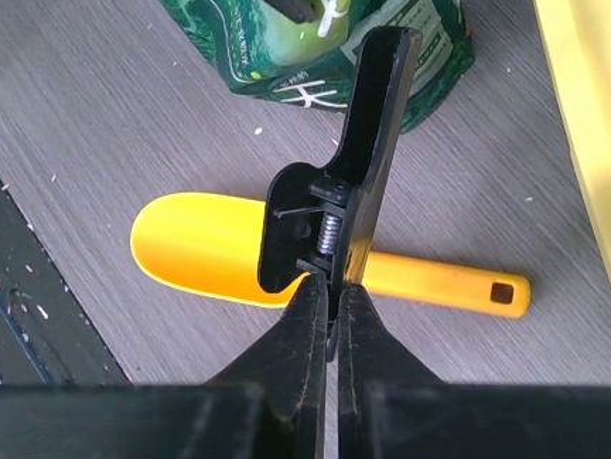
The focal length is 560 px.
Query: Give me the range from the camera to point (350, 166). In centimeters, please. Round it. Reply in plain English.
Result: Relative to the camera, point (350, 166) sits at a depth of 14 cm.
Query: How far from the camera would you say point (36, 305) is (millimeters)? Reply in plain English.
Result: Looking through the camera, point (36, 305) is about 438 mm away.
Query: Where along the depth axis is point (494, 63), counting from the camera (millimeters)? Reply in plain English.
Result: The depth of point (494, 63) is 307 mm.
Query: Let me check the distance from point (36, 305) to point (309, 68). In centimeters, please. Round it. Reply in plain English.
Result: Point (309, 68) lies at a distance from point (36, 305) of about 32 cm.
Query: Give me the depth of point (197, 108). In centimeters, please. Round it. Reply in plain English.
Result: The z-distance from the camera to point (197, 108) is 38 cm.
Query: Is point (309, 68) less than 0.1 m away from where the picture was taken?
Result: Nope.
